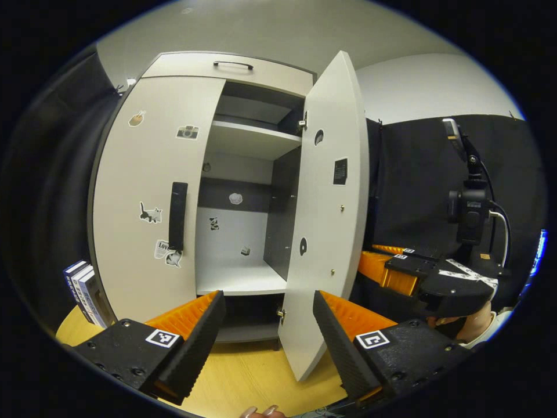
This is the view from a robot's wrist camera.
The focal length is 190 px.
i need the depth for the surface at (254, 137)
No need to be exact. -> about 47 centimeters
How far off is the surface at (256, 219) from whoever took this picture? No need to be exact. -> about 73 centimeters
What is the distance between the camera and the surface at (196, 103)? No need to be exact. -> about 33 centimeters
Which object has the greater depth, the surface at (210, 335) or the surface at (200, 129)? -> the surface at (200, 129)
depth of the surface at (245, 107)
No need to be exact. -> about 54 centimeters
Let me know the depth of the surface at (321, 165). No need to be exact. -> about 34 centimeters
